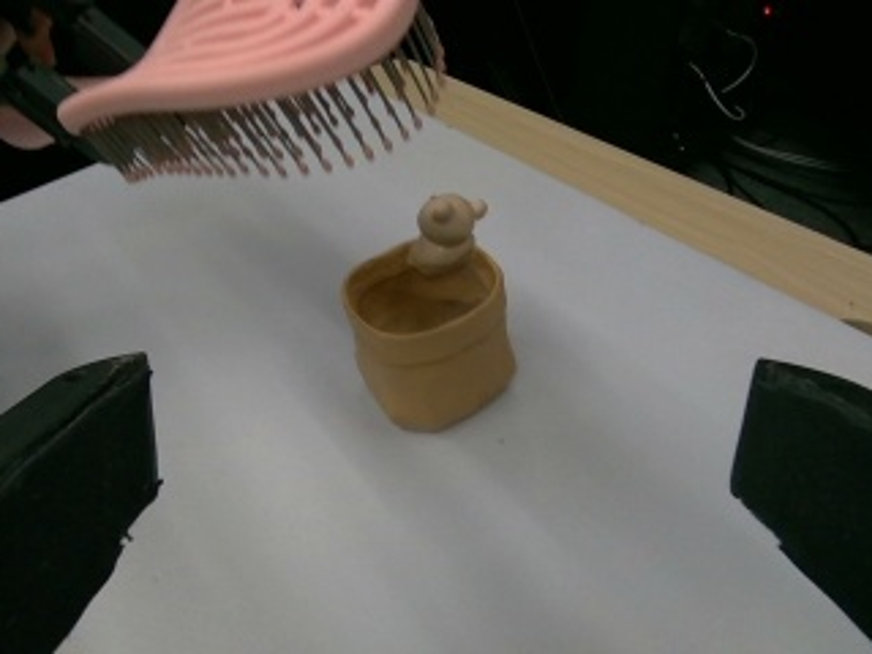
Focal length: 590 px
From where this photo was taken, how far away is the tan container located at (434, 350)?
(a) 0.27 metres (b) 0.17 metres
a

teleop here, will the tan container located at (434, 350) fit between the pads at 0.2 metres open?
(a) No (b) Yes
b

